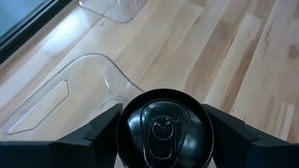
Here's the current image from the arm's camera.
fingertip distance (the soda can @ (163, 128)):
2.6 centimeters.
